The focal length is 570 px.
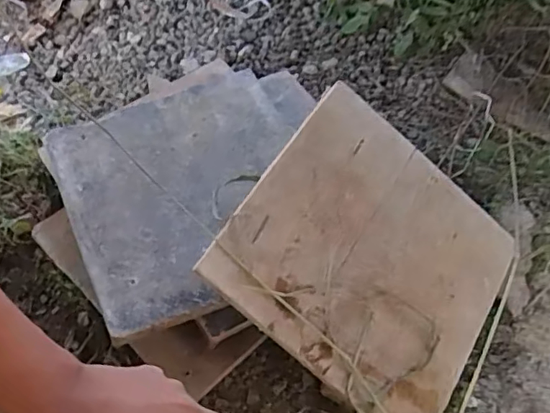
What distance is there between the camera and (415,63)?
766mm

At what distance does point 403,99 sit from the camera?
2.460ft

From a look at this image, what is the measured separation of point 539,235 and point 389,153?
0.197 meters

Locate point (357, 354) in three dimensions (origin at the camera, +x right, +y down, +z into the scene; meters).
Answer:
(0.067, 0.128, 0.503)

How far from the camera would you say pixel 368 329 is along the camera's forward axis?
513 mm

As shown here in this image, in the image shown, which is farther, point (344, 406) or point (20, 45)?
point (20, 45)

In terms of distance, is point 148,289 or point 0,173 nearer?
point 148,289

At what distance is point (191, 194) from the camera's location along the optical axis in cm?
55.4

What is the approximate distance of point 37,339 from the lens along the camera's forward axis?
330mm

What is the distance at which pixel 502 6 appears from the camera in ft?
2.499

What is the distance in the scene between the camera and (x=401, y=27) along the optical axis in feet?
2.574

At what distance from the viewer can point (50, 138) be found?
22.33 inches

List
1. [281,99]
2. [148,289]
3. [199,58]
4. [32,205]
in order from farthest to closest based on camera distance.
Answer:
[199,58] → [281,99] → [32,205] → [148,289]

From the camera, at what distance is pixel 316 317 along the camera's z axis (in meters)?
0.496

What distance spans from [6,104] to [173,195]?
0.308m

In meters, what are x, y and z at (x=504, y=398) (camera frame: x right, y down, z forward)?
(0.203, 0.176, 0.554)

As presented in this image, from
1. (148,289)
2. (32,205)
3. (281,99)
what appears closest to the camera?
(148,289)

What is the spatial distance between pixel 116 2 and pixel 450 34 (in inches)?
17.49

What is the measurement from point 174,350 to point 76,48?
0.453m

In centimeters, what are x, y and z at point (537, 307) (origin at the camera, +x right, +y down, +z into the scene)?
(25.3, 10.1, 61.1)

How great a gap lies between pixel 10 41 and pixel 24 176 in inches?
10.98

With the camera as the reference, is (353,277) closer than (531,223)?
Yes

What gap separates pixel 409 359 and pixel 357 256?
101 mm
